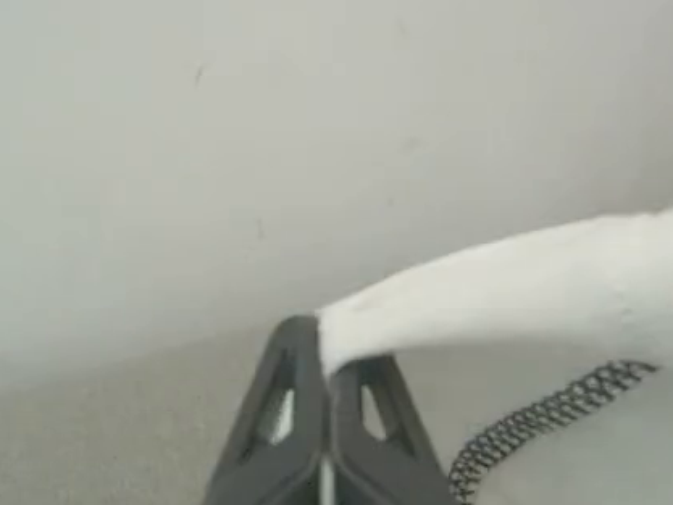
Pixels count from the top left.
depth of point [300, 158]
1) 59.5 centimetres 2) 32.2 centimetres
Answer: 1
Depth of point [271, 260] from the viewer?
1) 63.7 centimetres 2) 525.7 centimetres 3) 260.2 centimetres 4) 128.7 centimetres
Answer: 1
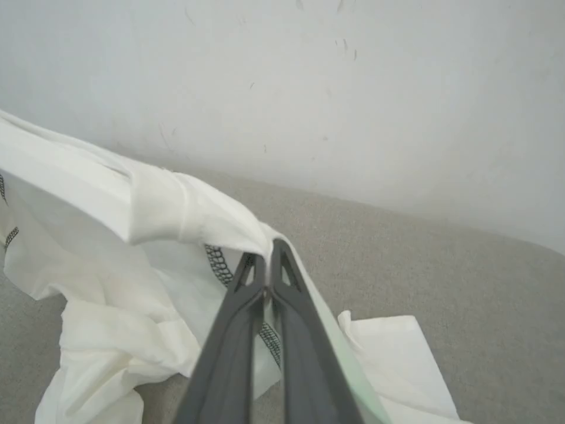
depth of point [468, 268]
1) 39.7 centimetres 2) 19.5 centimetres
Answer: 1
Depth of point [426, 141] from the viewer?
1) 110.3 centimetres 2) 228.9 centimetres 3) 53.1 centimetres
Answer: 3
